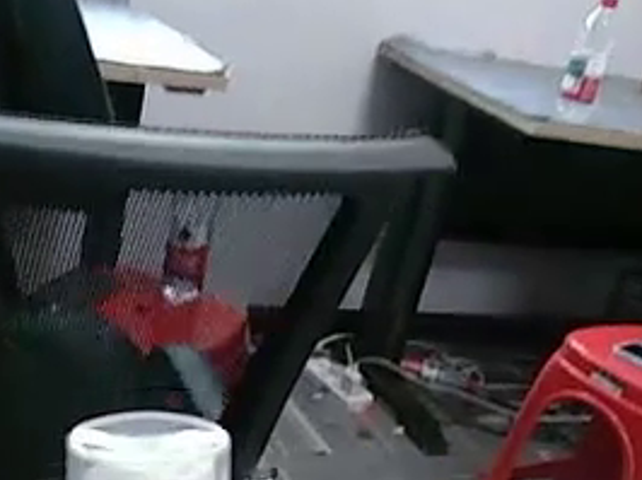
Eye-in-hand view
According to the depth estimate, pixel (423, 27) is 2.38 metres from the camera.
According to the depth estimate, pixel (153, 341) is 0.63 metres from the camera.
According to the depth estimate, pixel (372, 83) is 2.39 metres from the camera.
